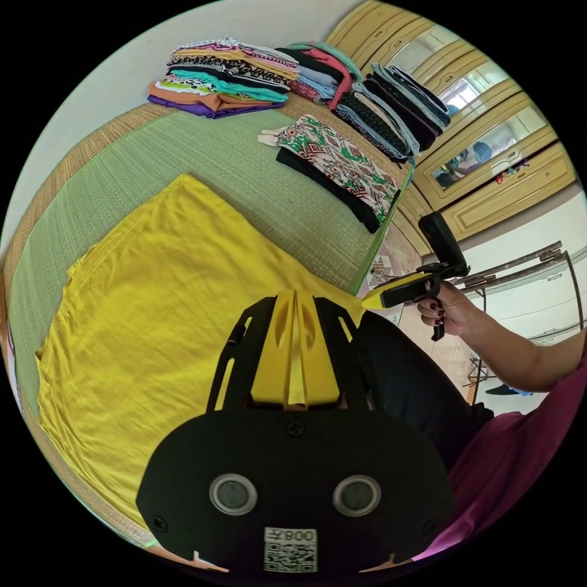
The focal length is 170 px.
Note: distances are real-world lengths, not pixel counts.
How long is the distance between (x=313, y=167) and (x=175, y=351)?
554 millimetres

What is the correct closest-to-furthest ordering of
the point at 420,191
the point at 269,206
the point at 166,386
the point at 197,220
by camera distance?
the point at 166,386
the point at 197,220
the point at 269,206
the point at 420,191

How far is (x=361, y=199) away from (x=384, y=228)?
0.16m

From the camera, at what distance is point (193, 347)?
0.25 m

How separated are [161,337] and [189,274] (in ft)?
0.40

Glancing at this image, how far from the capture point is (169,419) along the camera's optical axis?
0.691ft

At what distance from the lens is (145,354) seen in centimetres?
22.5

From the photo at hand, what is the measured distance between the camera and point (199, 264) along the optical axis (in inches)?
10.94

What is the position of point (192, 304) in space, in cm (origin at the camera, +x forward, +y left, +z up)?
(26.3, 17.4, -0.7)

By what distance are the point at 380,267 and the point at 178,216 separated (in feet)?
5.33

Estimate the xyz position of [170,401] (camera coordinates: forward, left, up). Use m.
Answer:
(0.221, 0.218, -0.177)

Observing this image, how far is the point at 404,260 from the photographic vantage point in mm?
1736

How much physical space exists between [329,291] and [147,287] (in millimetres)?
346

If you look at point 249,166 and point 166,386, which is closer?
point 166,386

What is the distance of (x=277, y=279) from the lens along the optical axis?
0.31 meters

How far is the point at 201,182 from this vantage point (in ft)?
1.08

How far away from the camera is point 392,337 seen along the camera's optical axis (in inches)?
14.56

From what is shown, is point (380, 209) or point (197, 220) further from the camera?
point (380, 209)

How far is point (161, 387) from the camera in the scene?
0.22 meters

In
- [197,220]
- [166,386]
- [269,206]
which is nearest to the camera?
[166,386]

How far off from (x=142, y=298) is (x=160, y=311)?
0.05m

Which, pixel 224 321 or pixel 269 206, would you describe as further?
pixel 269 206

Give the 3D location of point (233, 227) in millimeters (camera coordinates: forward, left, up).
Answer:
(312, 122, 142)
